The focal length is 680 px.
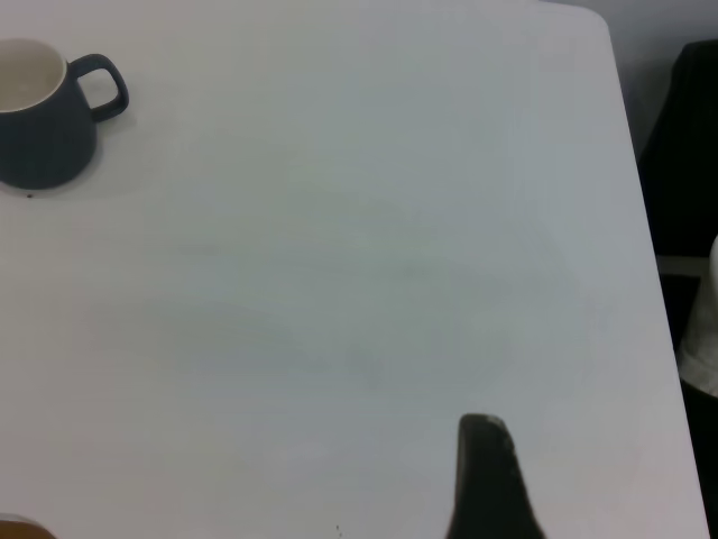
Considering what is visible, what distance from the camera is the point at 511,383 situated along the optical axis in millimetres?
495

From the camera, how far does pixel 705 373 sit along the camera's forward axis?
0.767m

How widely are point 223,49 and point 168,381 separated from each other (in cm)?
32.6

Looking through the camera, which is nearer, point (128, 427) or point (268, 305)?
point (128, 427)

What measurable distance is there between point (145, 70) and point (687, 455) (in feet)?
1.760

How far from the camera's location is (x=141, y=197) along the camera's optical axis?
1.791ft

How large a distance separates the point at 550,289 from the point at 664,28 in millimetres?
415

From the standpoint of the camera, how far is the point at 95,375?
1.539ft

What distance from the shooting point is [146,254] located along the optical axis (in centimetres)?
52.0

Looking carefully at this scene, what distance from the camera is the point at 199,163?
22.35 inches

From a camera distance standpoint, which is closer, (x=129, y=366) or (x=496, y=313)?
(x=129, y=366)

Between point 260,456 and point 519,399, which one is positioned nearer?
point 260,456

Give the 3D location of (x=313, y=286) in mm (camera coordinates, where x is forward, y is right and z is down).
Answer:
(519, -30, 9)

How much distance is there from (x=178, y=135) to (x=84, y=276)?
0.492ft

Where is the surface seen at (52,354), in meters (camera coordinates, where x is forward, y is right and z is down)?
(0.474, -0.207, 0.054)

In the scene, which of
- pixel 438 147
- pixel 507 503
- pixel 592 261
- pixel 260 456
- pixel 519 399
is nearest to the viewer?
pixel 507 503

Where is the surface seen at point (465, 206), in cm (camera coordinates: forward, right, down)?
(57.1, 9.4, -5.8)

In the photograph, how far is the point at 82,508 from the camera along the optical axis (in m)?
0.426

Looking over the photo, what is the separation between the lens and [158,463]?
1.457ft

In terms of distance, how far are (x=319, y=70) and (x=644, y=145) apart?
49.6cm

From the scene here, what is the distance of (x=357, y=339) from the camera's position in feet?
1.642

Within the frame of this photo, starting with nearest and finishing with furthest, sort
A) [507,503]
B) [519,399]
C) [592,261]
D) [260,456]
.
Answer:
1. [507,503]
2. [260,456]
3. [519,399]
4. [592,261]

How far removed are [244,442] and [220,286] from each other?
0.396 ft
